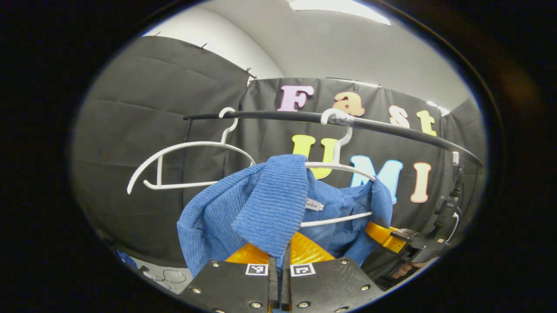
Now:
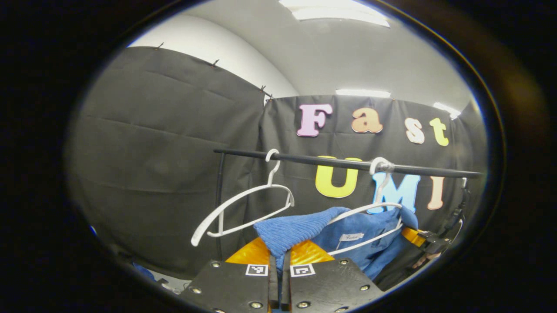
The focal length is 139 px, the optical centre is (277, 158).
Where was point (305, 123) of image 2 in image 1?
[285, 102]
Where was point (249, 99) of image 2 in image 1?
[232, 79]
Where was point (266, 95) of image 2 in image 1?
[250, 77]
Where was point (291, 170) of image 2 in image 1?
[268, 147]
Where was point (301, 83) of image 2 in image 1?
[291, 69]
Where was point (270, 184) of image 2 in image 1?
[223, 143]
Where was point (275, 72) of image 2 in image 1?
[264, 57]
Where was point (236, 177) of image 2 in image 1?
[211, 153]
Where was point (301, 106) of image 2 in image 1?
[283, 87]
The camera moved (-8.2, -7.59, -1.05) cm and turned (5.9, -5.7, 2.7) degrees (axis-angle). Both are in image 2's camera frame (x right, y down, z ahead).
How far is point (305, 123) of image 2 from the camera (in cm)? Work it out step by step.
In image 1: (285, 102)
Lens distortion: too large to triangulate
Estimated depth ≈ 108.7 cm
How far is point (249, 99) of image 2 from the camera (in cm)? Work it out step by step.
In image 1: (232, 79)
Lens distortion: too large to triangulate
Estimated depth ≈ 118.8 cm
